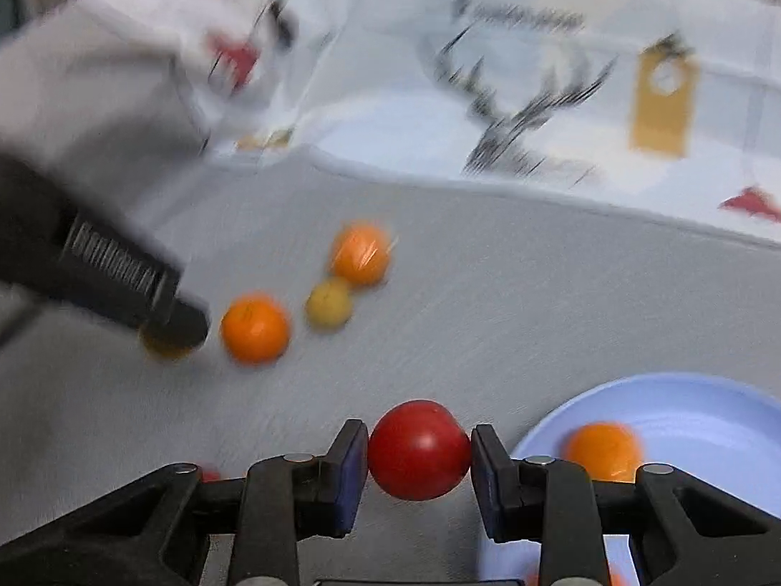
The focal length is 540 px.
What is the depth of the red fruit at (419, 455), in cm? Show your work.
Physical size ≈ 2.7 cm
Edges: (419, 400), (419, 501)
Size in pixels = 501 − 400 = 101 px
Distance from the camera = focal length × physical size ÷ size in pixels = 540 × 2.7 ÷ 101 = 14.4 cm
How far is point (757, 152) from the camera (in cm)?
45.1
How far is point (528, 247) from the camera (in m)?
0.371
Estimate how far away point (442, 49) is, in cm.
50.4
